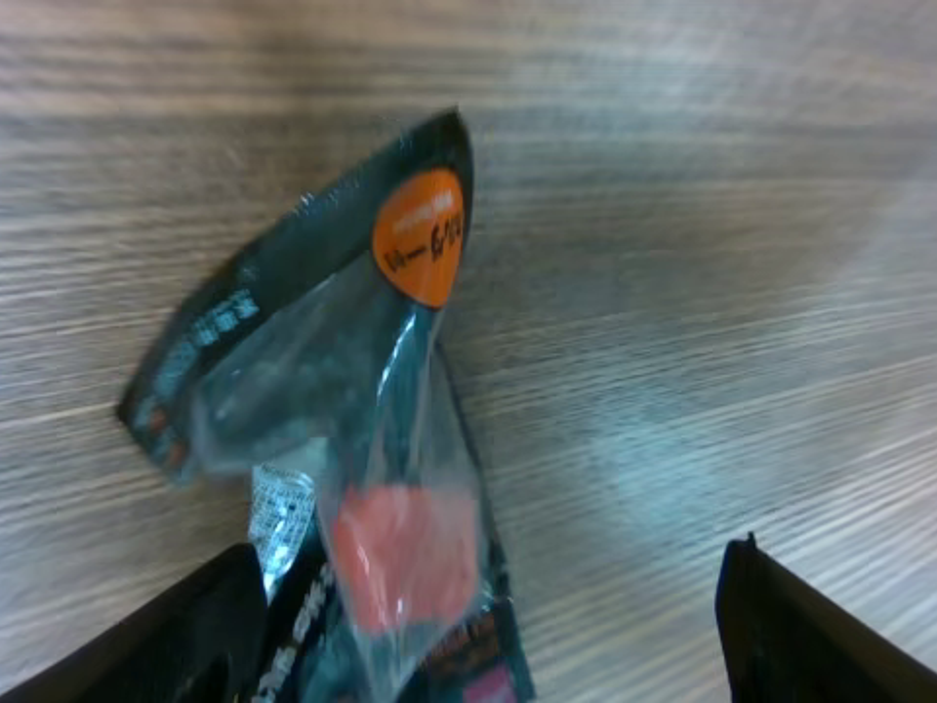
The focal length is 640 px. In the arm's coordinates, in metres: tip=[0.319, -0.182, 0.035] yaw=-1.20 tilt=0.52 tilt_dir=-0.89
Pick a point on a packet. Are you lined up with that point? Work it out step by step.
Packet: at (287, 391)
Going straight down, the gripper lands at: (384, 453)
Offset right in the image ≈ -0.020 m
Offset up in the image ≈ 0.021 m
Image right, in the arm's axes = (cos(yaw), sin(yaw)) = (cos(-1.20), sin(-1.20)) = (0.362, -0.932)
Image up, in the arm's axes = (-sin(yaw), cos(yaw)) = (0.932, 0.362)
Move = offset right * image right + offset up * image up = -0.020 * (0.362, -0.932) + 0.021 * (0.932, 0.362) = (0.012, 0.026) m
New position = tip + move = (0.319, -0.182) + (0.012, 0.026) = (0.331, -0.156) m
Length of the move = sqrt(0.012^2 + 0.026^2) = 0.029 m
Lined up (within 0.02 m)? 0.029 >= 0.02, so no
